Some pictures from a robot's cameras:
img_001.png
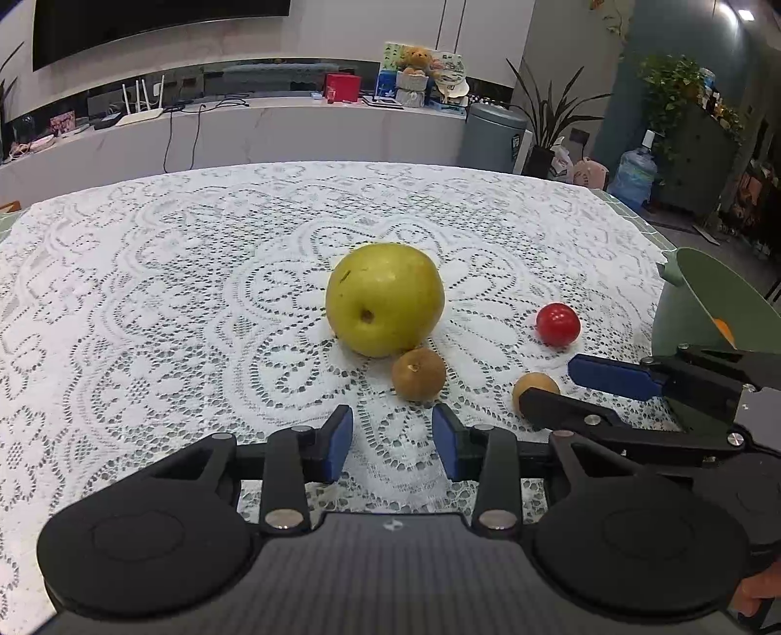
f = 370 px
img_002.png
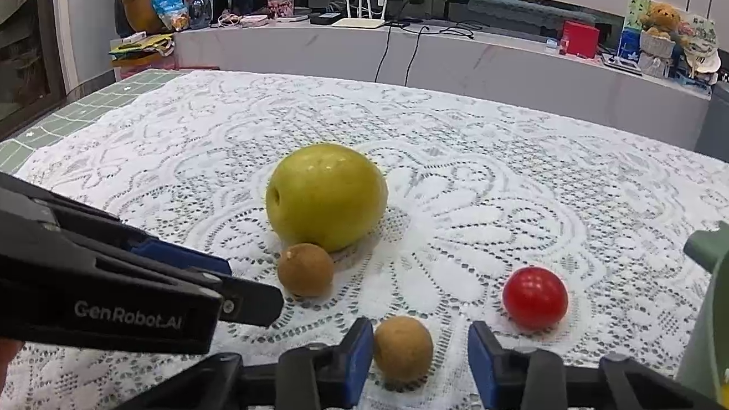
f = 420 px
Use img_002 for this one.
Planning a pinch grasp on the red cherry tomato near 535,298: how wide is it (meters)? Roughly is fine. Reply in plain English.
The width of the red cherry tomato near 535,298 is 0.03 meters.
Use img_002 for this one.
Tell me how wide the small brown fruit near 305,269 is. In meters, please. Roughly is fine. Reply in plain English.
The true width of the small brown fruit near 305,269 is 0.03 meters.
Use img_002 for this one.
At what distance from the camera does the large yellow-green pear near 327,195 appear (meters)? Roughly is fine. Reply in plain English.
Relative to the camera, the large yellow-green pear near 327,195 sits at a depth of 0.20 meters.
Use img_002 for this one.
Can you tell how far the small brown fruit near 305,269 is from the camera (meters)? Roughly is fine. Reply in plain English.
The camera sees the small brown fruit near 305,269 at a depth of 0.19 meters.
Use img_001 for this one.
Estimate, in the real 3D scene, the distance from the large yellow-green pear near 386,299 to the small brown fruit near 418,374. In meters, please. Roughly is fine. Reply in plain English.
The small brown fruit near 418,374 lies at a distance from the large yellow-green pear near 386,299 of about 0.04 meters.
